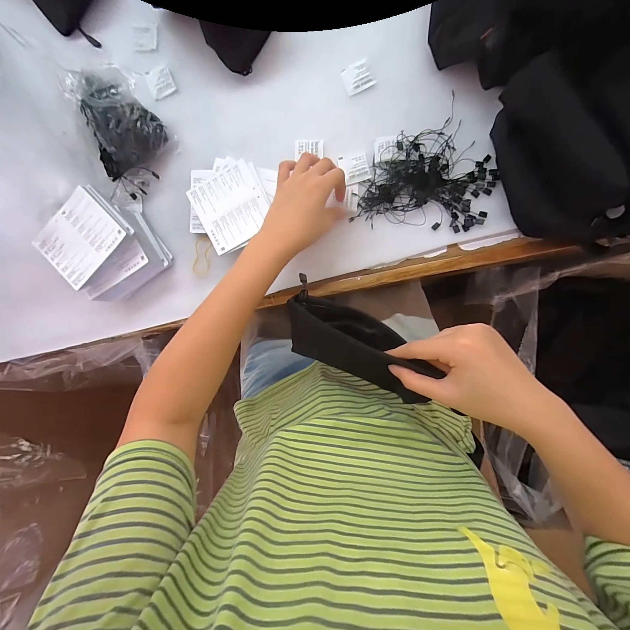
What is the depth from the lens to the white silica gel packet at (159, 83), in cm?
40.2
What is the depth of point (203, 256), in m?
0.395
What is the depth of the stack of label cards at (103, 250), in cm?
37.4
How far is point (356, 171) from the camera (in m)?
0.377
